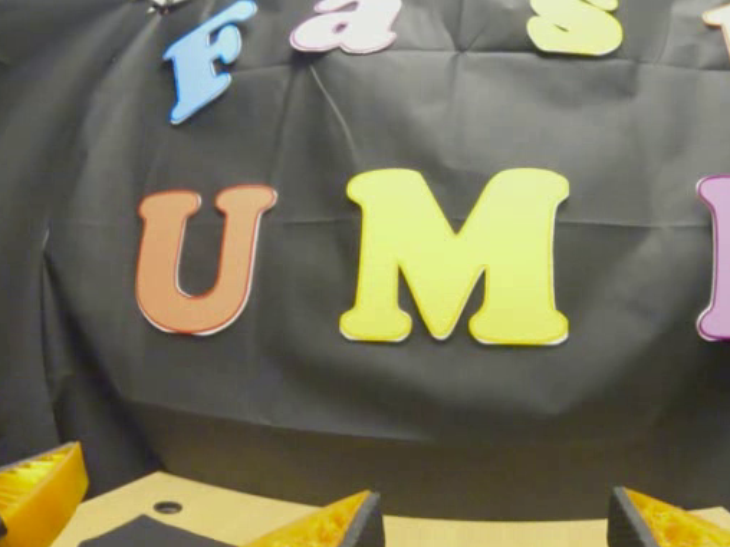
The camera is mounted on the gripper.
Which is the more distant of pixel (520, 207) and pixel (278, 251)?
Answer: pixel (278, 251)
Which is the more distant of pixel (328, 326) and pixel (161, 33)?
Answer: pixel (161, 33)
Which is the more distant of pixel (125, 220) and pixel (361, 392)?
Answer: pixel (125, 220)
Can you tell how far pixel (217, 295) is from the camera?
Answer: 80.3 centimeters
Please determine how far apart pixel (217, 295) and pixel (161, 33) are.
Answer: 74.9 centimeters
